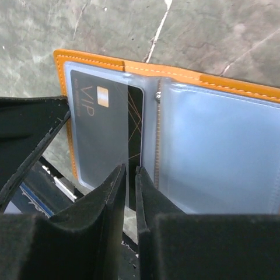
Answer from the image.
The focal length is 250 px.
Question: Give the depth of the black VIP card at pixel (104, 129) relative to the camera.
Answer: 0.155 m.

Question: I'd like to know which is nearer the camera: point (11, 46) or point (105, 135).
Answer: Point (105, 135).

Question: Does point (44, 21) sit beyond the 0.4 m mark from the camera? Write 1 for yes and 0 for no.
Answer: 0

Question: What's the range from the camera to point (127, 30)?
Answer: 0.129 m.

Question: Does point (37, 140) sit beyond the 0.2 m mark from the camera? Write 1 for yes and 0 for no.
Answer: 0

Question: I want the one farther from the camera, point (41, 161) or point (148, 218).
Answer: Point (41, 161).

